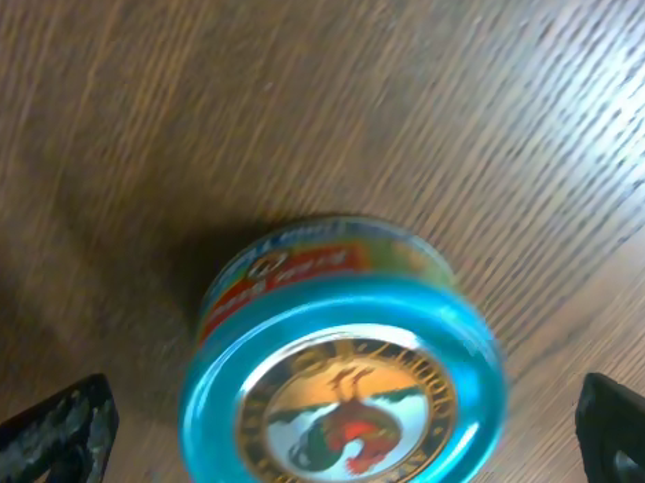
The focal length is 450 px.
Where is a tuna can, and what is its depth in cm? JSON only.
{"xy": [345, 387], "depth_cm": 9.4}
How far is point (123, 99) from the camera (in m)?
0.10
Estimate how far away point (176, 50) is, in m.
0.09
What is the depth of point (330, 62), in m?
0.10
